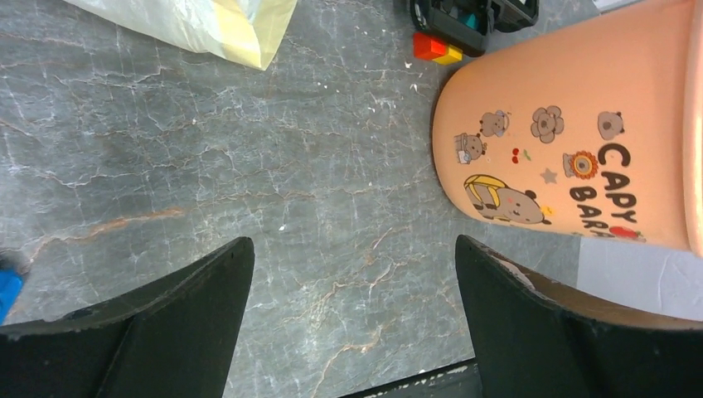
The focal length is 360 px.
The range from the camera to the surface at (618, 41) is 27.1 centimeters.
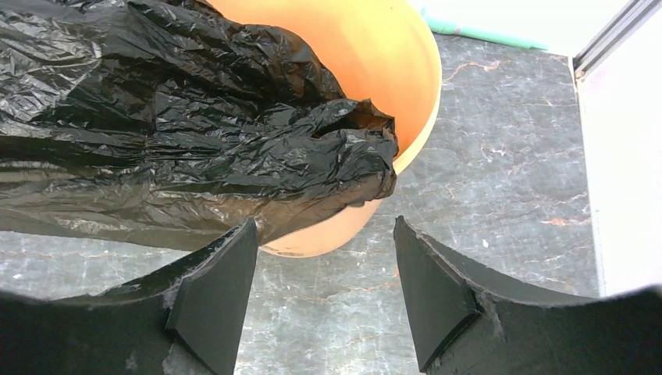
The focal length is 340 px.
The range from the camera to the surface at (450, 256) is 10.0 centimeters.
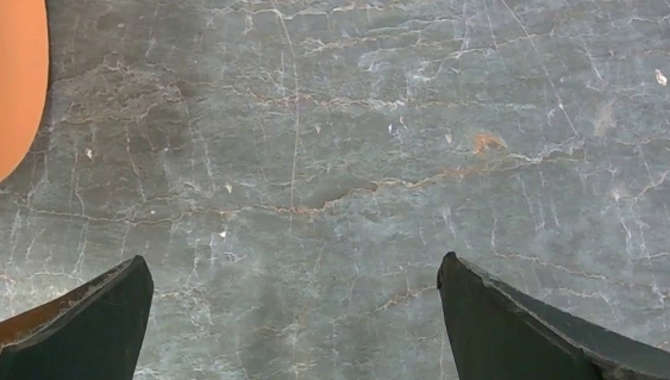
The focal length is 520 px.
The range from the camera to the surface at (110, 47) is 27.1 centimeters.
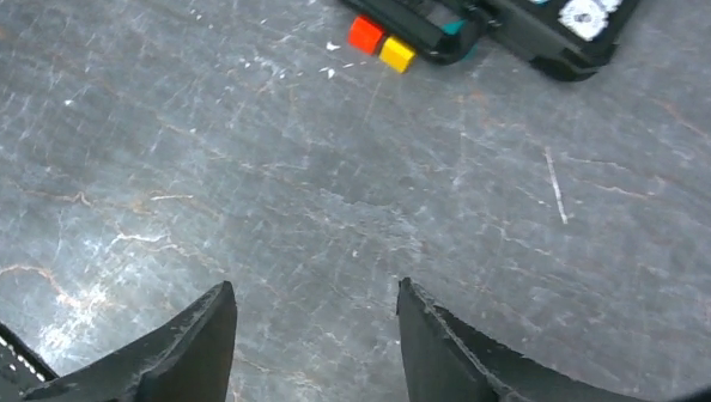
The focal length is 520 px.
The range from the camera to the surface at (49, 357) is 37.4 centimeters.
